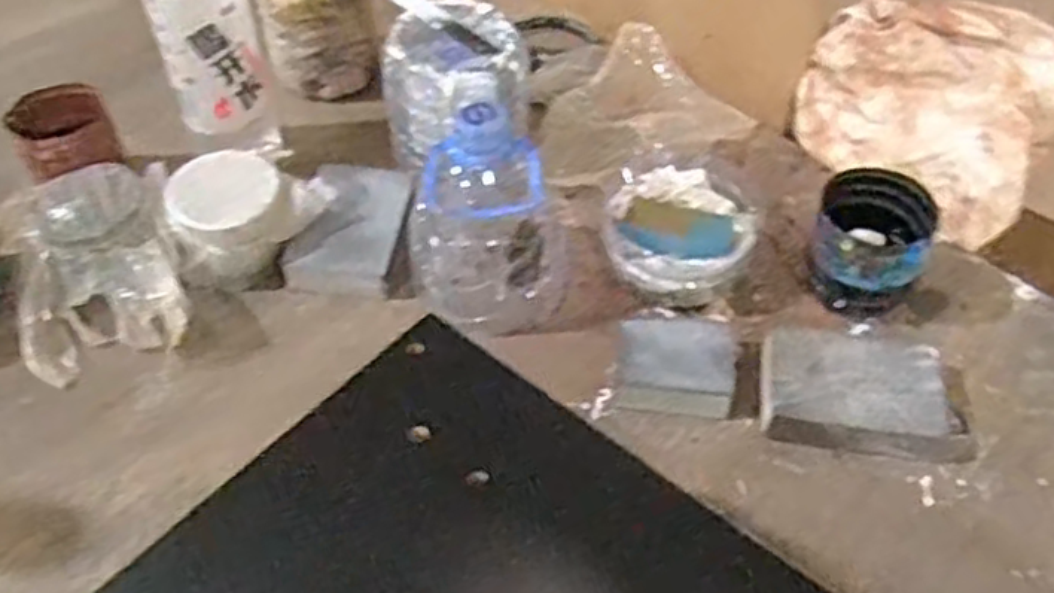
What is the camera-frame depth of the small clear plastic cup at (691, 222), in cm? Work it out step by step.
Opposite edges: (601, 231), (758, 231)
Physical size across the line of sight ~ 10.4 cm
Size in the image = 758 - 601 = 157 px
Focal length ~ 950 px
Distance from the camera = focal length * physical size / size in the image = 950 * 10.4 / 157 = 62.9 cm
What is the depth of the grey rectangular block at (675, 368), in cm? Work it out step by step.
Opposite edges: (617, 368), (735, 368)
Physical size across the line of sight ~ 7.2 cm
Size in the image = 735 - 617 = 118 px
Distance from the camera = focal length * physical size / size in the image = 950 * 7.2 / 118 = 58.0 cm
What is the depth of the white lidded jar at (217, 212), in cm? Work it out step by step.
Opposite edges: (228, 149), (228, 291)
Physical size across the line of sight ~ 9.3 cm
Size in the image = 291 - 149 = 142 px
Distance from the camera = focal length * physical size / size in the image = 950 * 9.3 / 142 = 62.2 cm
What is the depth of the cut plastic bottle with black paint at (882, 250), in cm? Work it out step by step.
Opposite edges: (873, 167), (873, 315)
Physical size across the line of sight ~ 9.3 cm
Size in the image = 315 - 167 = 148 px
Distance from the camera = focal length * physical size / size in the image = 950 * 9.3 / 148 = 59.7 cm
